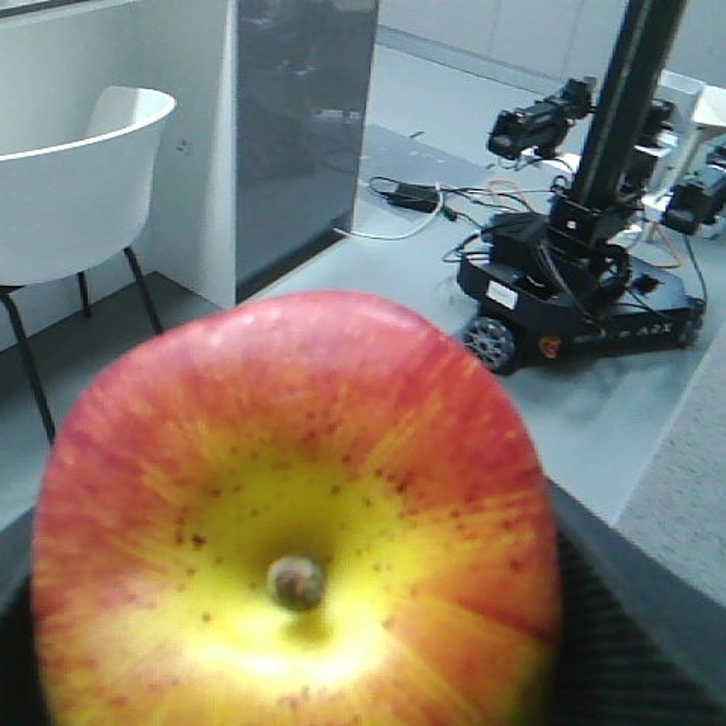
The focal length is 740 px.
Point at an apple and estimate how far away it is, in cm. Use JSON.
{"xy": [295, 530], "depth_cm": 8.8}
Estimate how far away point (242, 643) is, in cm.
8.1
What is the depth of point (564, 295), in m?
1.932
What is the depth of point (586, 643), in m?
0.083
